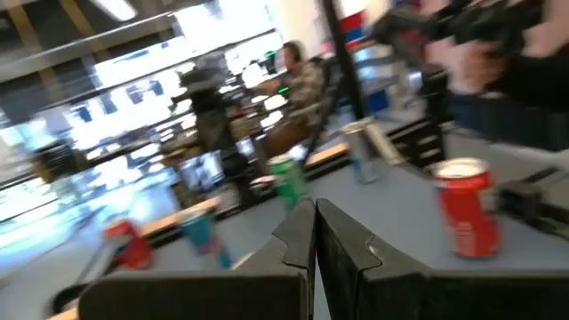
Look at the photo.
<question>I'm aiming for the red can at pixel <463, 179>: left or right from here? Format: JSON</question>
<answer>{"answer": "right"}</answer>
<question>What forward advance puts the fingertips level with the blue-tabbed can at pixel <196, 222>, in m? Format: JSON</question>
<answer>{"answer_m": 0.346}</answer>
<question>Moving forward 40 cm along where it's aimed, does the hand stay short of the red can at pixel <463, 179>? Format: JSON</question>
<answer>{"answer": false}</answer>
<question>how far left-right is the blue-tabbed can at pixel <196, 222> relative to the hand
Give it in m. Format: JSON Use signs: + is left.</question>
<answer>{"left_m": 0.172}</answer>
